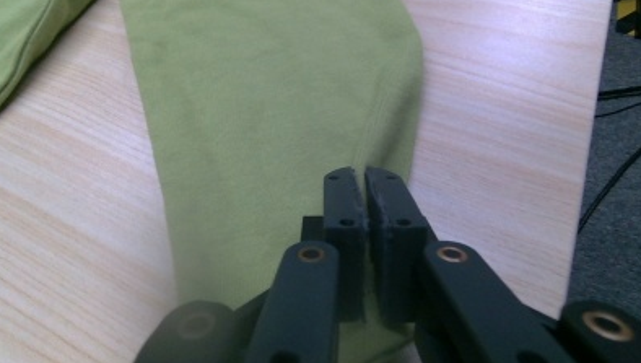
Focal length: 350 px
Between the surface at <269, 264> and the surface at <156, 104>, the one more in the foreground is the surface at <269, 264>.
The Euclidean distance from the surface at <156, 104> to the surface at <632, 108> measures 121.7 centimeters.
Weighing the surface at <428, 181> against the surface at <388, 253> for camera distance, the nearer is the surface at <388, 253>.
The z-distance from the camera to the surface at <632, 108> is 93.2 centimeters.
